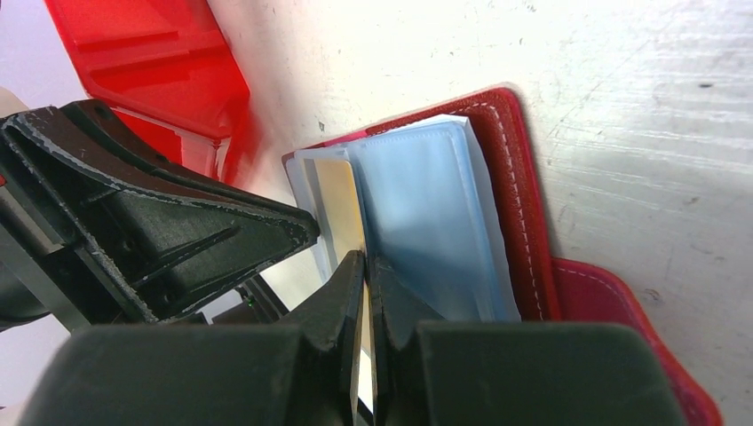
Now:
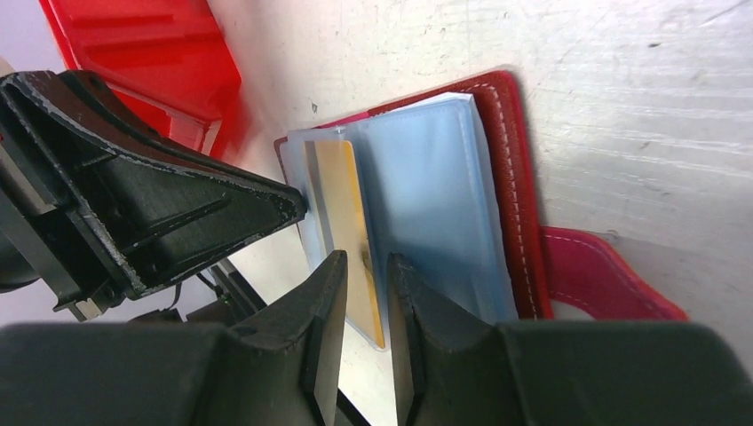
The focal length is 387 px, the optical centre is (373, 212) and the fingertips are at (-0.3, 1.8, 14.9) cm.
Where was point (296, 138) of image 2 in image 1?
[300, 155]
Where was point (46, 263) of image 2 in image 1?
[56, 300]
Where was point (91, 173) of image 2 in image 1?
[99, 207]
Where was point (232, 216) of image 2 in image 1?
[242, 243]
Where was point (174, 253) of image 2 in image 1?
[186, 282]
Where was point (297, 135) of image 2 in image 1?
[301, 153]
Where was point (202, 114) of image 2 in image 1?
[210, 132]
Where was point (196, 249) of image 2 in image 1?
[208, 278]
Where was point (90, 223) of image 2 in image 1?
[98, 259]
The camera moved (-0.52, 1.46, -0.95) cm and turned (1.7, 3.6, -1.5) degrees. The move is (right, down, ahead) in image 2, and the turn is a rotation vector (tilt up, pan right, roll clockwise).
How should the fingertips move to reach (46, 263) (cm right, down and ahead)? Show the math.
Same point in image 1: (56, 300)
Lens distortion: small
Without the rotation = (56, 300) rotated by (-1.7, -3.6, 1.5) degrees = (8, 308)
Parallax in y = 308 - 263 = 45 px
Pixels from centre = 308 - 212 = 96 px
Depth = (focal length * move down - pixels from centre * move ahead) / parallax = (387 * 1.46 - 96 * (-0.95)) / 45 = (565.02 - (-91.2)) / 45 = 656.22 / 45 = 14.6 cm
Right of the camera ~ -12.5 cm
Down from the camera ~ 1.9 cm
From the fingertips = (right, down, depth) - fingertips = (-12.5, 1.9, 14.6) - (-0.3, 1.8, 14.9) = (-12.2, 0.1, -0.3) cm
Would the fingertips close on that exact spot? no
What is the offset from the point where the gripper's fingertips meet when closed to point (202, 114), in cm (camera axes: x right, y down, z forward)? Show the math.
Same point in image 1: (210, 132)
Lens distortion: small
Without the rotation = (210, 132) rotated by (-1.7, -3.6, 1.5) degrees = (184, 137)
Parallax in y = 137 - 114 = 23 px
Pixels from centre = 137 - 212 = -75 px
Depth = (focal length * move down - pixels from centre * move ahead) / parallax = (387 * 1.46 - (-75) * (-0.95)) / 23 = (565.02 - 71.25) / 23 = 493.77 / 23 = 21.5 cm
Right of the camera = (x - centre x) * depth / focal length = (202 - 373) * 21.5 / 387 = -9.5 cm
Down from the camera = (y - centre y) * depth / focal length = (114 - 212) * 21.5 / 387 = -5.4 cm
From the fingertips = (right, down, depth) - fingertips = (-9.5, -5.4, 21.5) - (-0.3, 1.8, 14.9) = (-9.2, -7.2, 6.6) cm
Would the fingertips close on that exact spot? no
